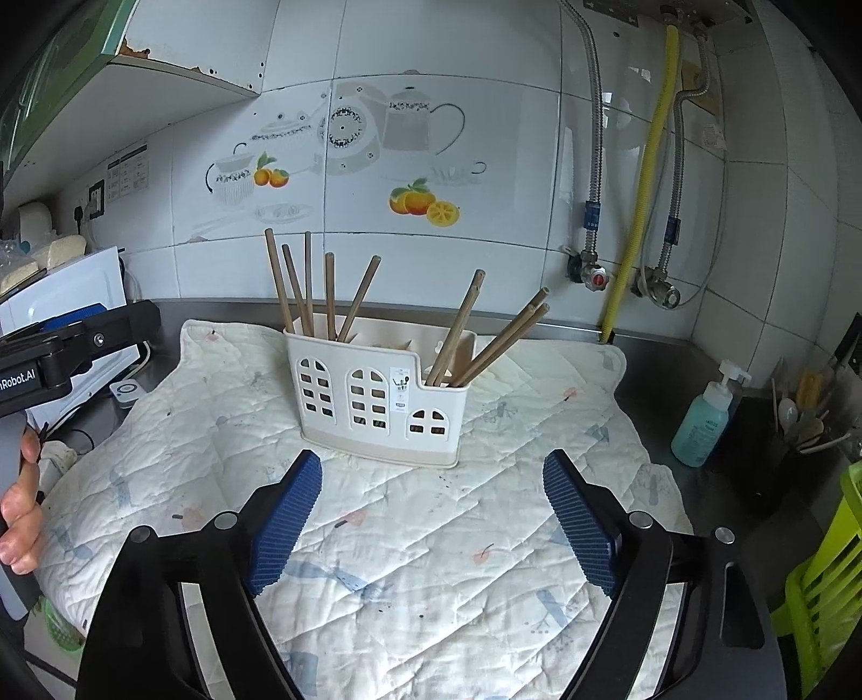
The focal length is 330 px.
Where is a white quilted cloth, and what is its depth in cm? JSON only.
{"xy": [432, 584], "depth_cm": 23.4}
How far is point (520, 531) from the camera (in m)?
0.285
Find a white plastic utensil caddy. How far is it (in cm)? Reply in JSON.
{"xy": [360, 397], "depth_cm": 33.0}
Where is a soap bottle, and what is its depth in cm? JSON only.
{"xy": [704, 421], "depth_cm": 33.9}
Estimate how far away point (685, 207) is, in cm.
37.6
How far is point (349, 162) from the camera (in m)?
0.401
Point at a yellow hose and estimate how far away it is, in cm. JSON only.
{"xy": [639, 222], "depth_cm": 37.2}
